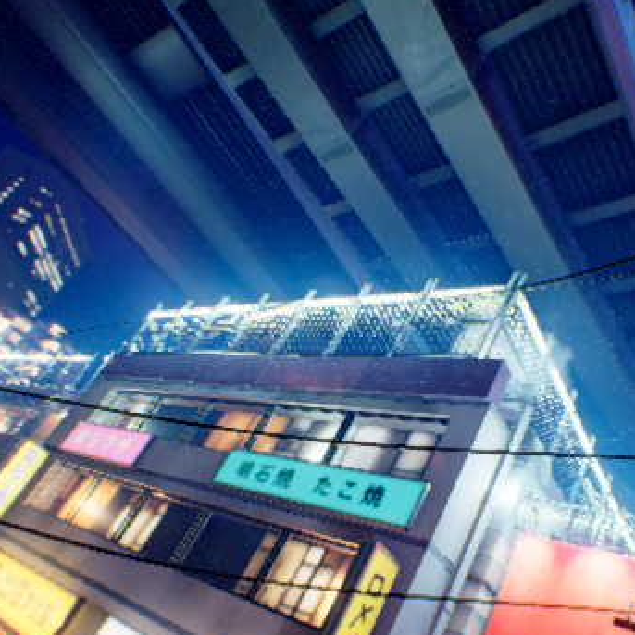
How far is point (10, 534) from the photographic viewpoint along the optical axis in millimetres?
17765

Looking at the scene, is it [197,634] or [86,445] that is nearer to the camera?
[197,634]

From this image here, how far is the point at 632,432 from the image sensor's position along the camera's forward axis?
1080 inches

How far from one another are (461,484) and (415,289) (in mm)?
18501

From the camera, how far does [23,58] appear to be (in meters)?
34.5

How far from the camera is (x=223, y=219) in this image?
3402 cm

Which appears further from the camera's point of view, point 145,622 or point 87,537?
point 87,537

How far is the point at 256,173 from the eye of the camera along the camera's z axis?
32.7m

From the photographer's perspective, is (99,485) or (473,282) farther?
(473,282)

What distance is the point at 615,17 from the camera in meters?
18.6

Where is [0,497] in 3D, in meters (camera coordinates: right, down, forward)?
(-9.82, 5.76, 18.87)

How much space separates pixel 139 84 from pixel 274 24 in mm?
11687

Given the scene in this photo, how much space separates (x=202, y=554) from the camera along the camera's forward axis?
43.8 feet

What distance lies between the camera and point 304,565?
37.2 feet

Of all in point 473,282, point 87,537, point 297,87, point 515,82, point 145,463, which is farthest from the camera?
point 473,282

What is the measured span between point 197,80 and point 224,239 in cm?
846

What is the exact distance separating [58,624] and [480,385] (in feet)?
37.1

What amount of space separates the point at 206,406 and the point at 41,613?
6.59m

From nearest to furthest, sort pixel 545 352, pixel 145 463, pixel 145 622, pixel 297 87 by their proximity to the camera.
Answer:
pixel 145 622 < pixel 545 352 < pixel 145 463 < pixel 297 87

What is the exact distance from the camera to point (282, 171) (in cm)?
3141

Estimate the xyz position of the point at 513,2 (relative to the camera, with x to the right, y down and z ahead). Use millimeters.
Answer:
(5918, -9022, 18974)

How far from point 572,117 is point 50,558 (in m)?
20.7

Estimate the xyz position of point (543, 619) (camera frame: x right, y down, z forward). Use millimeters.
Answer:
(3766, 5017, 8822)
